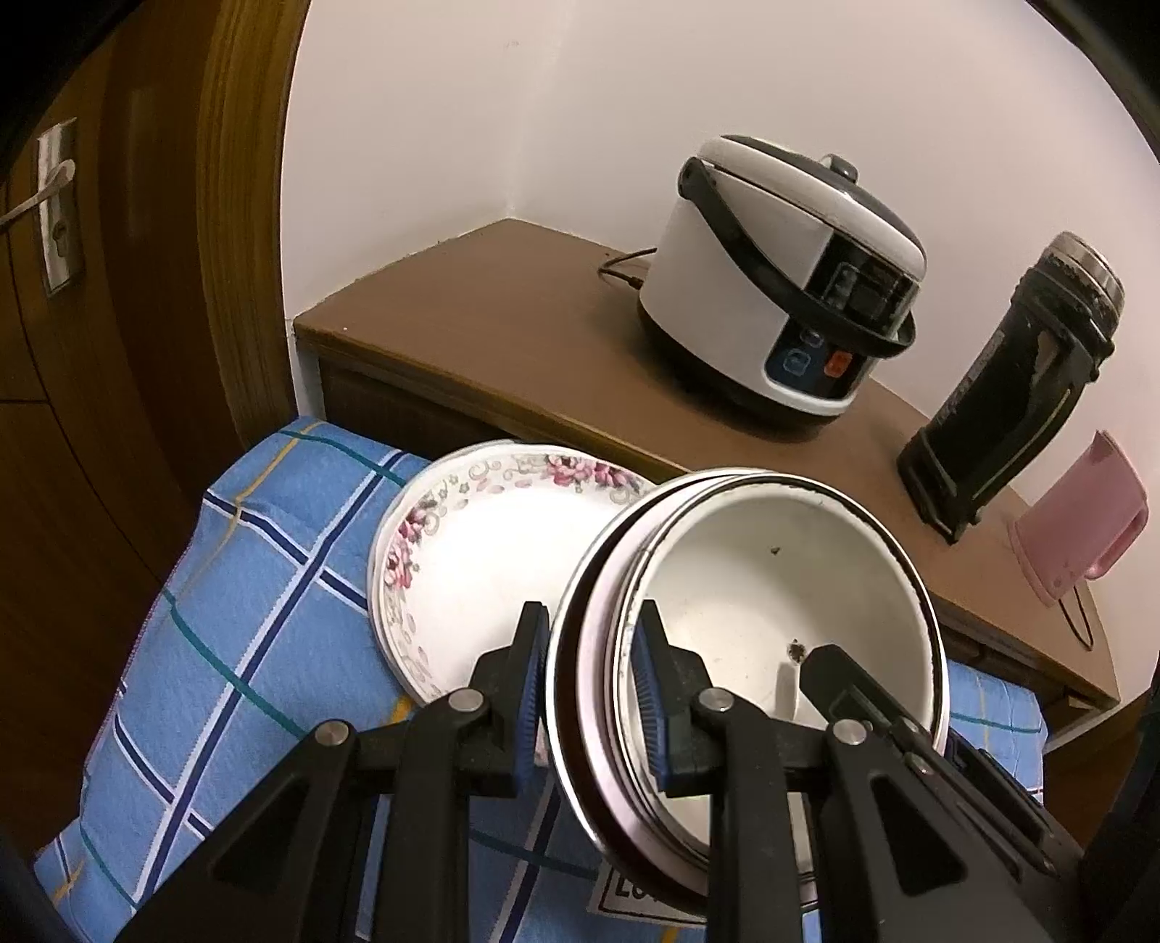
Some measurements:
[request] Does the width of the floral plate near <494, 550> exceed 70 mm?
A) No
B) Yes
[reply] B
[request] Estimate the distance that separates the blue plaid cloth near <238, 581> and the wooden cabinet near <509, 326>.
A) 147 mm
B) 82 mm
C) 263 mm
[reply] C
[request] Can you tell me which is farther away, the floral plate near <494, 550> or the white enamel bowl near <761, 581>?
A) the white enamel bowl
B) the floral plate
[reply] B
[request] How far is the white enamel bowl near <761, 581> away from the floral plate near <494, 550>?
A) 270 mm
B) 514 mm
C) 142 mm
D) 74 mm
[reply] C
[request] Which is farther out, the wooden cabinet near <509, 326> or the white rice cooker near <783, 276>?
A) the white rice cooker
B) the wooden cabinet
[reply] B
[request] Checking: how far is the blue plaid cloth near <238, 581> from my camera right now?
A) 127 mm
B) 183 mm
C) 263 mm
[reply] B
